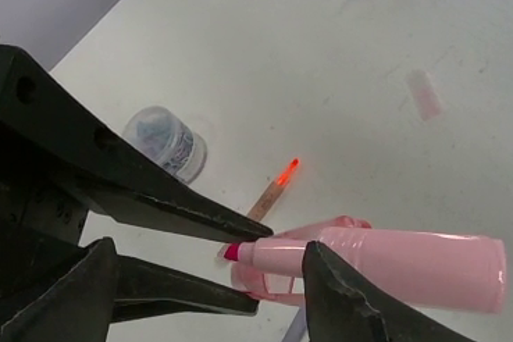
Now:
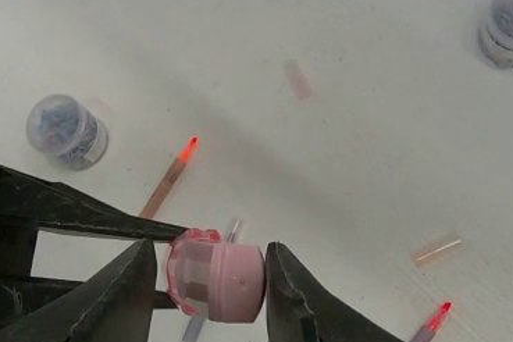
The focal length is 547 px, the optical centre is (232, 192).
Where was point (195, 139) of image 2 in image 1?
[296, 161]
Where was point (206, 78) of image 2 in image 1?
[317, 93]
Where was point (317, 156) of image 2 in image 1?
[441, 188]
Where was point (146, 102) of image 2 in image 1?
[250, 118]
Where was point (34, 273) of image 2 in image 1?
hidden
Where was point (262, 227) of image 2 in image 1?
hidden
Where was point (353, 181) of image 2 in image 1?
[486, 223]
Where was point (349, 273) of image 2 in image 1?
out of view
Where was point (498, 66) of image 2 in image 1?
out of view
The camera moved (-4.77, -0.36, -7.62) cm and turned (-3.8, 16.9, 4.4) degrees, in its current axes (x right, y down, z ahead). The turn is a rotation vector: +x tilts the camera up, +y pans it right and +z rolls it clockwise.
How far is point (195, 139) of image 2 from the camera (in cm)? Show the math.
Same point in image 1: (296, 161)
Lens distortion: small
Corrected for the turn = (296, 161) rotated by (3.8, -16.9, -4.4) degrees = (129, 125)
Shift in x = 129 - 195 = -66 px
Pixels from centre = 129 - 232 = -103 px
Depth = (focal length · move right - pixels from centre · move ahead) / shift = (547 · (-4.77) - (-103) · (-7.62)) / (-66) = (-2609.19 - 784.86) / (-66) = -3394.05 / (-66) = 51.4 cm
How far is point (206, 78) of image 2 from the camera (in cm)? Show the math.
Same point in image 1: (317, 93)
Lens distortion: small
Corrected for the turn = (317, 93) rotated by (3.8, -16.9, -4.4) degrees = (145, 55)
Shift in x = 145 - 206 = -61 px
Pixels from centre = 145 - 232 = -87 px
Depth = (focal length · move right - pixels from centre · move ahead) / shift = (547 · (-4.77) - (-87) · (-7.62)) / (-61) = (-2609.19 - 662.94) / (-61) = -3272.13 / (-61) = 53.6 cm
